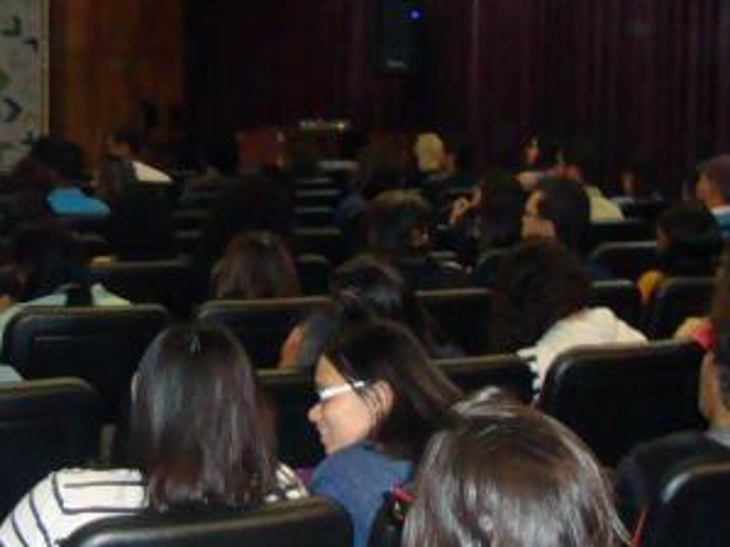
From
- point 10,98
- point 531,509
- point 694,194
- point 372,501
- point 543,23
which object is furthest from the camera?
point 10,98

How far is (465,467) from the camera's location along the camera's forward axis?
1.89 metres

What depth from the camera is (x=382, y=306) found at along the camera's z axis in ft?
14.6

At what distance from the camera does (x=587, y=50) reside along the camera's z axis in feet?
41.9

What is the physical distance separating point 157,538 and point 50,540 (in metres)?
0.43

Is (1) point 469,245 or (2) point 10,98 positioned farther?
(2) point 10,98

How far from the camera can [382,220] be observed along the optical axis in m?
6.47

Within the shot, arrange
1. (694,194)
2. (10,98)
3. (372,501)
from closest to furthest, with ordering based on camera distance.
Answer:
(372,501), (694,194), (10,98)

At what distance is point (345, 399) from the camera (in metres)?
3.27

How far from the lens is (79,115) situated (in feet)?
57.5

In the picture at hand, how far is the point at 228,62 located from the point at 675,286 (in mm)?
11728

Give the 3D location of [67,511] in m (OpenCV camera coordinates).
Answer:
(-0.49, 0.40, 2.85)

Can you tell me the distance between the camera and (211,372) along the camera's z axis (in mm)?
2895

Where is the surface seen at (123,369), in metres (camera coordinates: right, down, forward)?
(-0.72, 0.29, 5.10)

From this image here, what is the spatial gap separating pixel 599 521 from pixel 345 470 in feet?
4.40

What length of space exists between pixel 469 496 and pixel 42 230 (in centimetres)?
375

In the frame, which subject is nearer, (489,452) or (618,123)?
(489,452)

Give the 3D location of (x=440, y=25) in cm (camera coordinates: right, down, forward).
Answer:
(61, -201, 1412)

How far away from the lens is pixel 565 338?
489cm

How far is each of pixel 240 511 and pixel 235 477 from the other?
29 cm

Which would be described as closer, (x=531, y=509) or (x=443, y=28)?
(x=531, y=509)

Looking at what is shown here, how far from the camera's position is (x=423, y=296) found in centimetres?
561

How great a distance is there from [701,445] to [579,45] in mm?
9661
